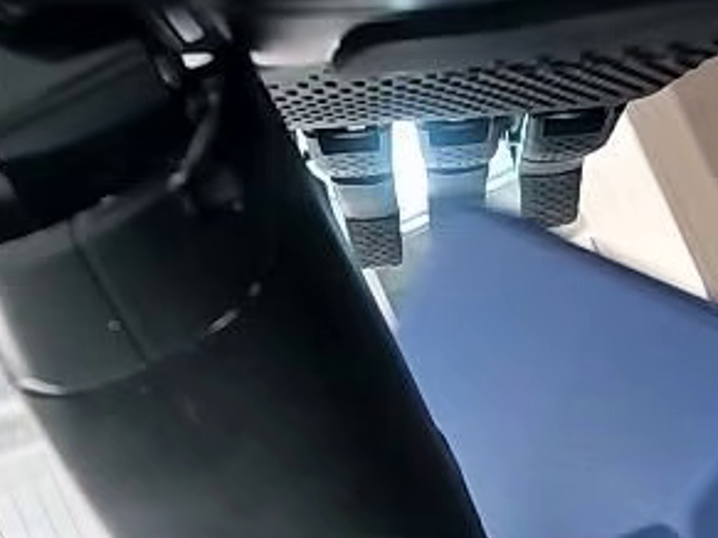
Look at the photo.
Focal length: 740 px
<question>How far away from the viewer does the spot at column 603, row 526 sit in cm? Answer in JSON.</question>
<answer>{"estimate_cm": 11.6}</answer>
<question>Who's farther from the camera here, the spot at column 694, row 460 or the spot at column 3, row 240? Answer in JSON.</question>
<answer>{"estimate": "spot at column 694, row 460"}</answer>
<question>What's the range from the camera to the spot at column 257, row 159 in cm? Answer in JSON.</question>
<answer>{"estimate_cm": 6.3}</answer>
